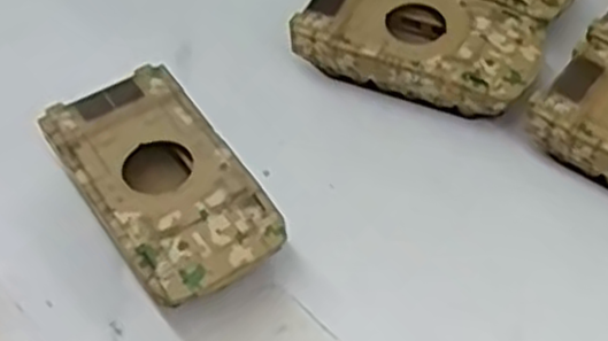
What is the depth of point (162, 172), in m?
0.30
